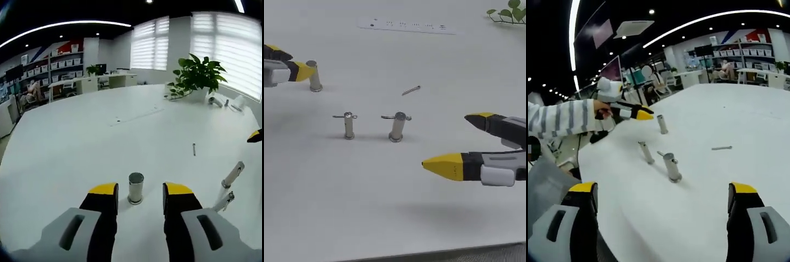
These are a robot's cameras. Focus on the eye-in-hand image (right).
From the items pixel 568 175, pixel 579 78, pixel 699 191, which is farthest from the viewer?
pixel 579 78

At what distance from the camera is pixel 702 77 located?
339.7cm

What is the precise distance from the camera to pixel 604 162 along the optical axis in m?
0.340

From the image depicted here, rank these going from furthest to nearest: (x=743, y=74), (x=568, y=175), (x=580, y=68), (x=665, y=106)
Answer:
(x=580, y=68) → (x=743, y=74) → (x=665, y=106) → (x=568, y=175)

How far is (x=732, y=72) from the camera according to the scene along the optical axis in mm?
3092

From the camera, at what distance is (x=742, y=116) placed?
0.341 metres

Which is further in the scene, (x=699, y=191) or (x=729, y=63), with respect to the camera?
(x=729, y=63)

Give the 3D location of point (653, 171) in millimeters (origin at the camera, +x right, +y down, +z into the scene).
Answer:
(-12, 93, 258)

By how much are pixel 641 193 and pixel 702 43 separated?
577.8 centimetres

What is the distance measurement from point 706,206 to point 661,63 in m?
6.169

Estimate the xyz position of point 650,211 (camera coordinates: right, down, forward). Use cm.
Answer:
(-1.6, 14.3, 16.8)

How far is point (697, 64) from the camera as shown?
3.862 metres

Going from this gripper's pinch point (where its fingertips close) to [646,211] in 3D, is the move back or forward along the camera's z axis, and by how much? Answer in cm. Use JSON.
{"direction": "forward", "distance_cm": 4.6}

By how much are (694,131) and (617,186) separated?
10.58 inches

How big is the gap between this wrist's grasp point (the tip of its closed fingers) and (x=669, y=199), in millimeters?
84

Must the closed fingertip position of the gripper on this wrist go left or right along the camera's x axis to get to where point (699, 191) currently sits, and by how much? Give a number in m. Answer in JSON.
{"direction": "right", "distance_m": 0.068}

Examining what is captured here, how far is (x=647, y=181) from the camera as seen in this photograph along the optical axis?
23.5 centimetres

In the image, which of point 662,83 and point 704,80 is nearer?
point 662,83

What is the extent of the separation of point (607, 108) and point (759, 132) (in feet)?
1.480

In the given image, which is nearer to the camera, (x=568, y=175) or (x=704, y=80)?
(x=568, y=175)

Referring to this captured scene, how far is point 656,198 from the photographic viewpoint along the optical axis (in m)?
0.192

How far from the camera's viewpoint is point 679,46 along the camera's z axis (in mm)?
4606

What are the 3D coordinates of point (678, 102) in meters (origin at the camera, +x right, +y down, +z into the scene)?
(0.115, -0.171, 0.669)

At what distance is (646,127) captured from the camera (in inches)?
19.02

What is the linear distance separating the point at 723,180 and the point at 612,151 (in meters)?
0.360

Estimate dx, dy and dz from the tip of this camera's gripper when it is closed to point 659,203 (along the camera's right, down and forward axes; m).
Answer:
(-0.005, 0.066, 0.056)

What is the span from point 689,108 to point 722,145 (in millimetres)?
313
